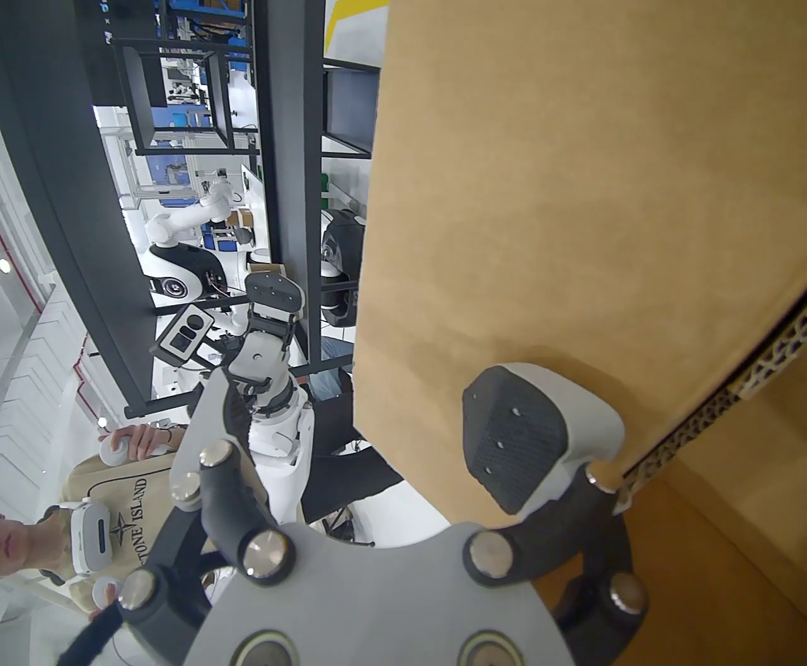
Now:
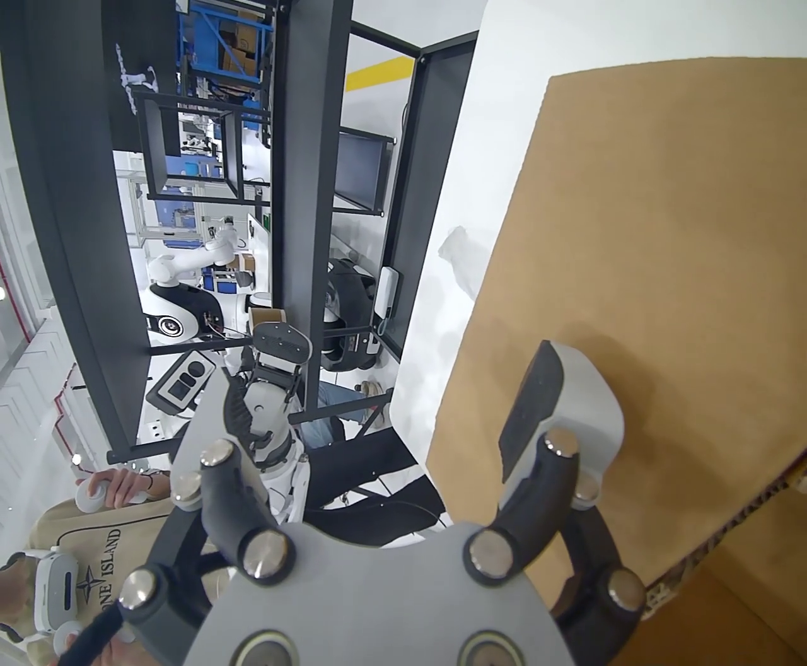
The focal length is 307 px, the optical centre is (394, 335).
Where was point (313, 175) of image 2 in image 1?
[300, 122]
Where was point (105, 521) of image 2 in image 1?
[131, 472]
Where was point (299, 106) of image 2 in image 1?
[281, 45]
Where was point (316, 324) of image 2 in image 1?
[314, 277]
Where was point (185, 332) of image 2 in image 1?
[189, 292]
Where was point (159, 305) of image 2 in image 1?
[161, 267]
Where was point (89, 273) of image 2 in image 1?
[84, 238]
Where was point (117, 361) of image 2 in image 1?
[124, 323]
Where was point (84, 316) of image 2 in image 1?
[84, 281]
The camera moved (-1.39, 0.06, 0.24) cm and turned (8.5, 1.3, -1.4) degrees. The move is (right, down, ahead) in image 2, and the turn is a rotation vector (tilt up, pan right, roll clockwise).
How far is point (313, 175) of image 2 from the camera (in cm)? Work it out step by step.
Same point in image 1: (300, 122)
Lens distortion: too large to triangulate
Depth ≈ 46.3 cm
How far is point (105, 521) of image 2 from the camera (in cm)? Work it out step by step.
Same point in image 1: (131, 472)
Lens distortion: too large to triangulate
Depth ≈ 65.0 cm
